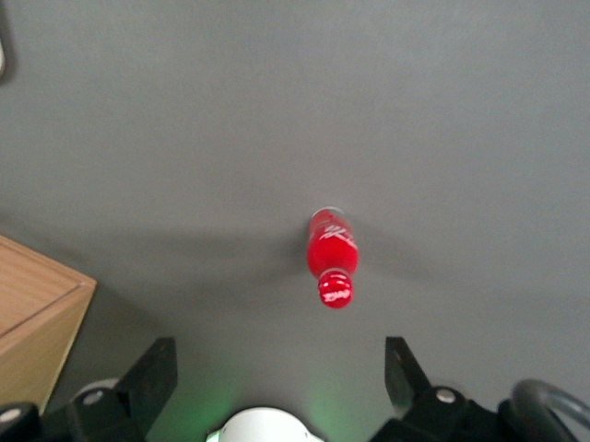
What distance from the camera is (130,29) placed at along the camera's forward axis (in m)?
0.400

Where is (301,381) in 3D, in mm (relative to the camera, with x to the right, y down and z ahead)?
(4, 236, 522)

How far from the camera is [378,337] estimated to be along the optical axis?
49.9 cm

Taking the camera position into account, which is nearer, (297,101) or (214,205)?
(297,101)

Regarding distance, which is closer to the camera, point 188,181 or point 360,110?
point 360,110

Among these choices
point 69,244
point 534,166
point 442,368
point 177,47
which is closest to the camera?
point 177,47

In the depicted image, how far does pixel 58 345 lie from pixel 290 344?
30.7 centimetres

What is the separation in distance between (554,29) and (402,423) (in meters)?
0.481

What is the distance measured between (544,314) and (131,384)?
54.7cm

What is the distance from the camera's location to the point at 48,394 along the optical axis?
52.6 cm

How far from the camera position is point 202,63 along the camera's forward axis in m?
0.408

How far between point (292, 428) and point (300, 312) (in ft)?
0.617

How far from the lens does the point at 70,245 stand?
472 millimetres

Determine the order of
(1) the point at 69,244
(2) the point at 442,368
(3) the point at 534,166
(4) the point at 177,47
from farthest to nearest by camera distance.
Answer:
(2) the point at 442,368 → (1) the point at 69,244 → (3) the point at 534,166 → (4) the point at 177,47

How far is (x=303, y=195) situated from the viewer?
44.7cm

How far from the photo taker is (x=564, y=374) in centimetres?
50.8

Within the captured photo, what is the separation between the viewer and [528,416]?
0.281ft

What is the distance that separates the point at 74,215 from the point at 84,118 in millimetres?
127

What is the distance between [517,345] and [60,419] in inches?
22.12

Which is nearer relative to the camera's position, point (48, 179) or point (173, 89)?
point (173, 89)

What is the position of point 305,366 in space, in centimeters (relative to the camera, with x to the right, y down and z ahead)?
(0.9, 21.2, 51.5)

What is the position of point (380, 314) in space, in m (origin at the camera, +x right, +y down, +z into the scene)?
(0.112, 0.128, 0.489)

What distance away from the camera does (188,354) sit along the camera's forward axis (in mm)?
513
